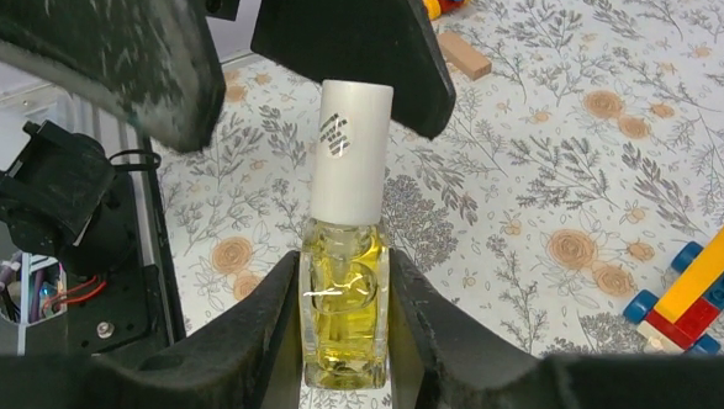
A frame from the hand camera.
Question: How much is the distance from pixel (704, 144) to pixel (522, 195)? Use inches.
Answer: Approximately 7.3 in.

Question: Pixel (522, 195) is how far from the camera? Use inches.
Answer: Around 19.7 in.

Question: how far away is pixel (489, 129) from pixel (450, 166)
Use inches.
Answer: Roughly 2.5 in.

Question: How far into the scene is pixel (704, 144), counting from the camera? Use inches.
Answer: I'd estimate 20.1 in.

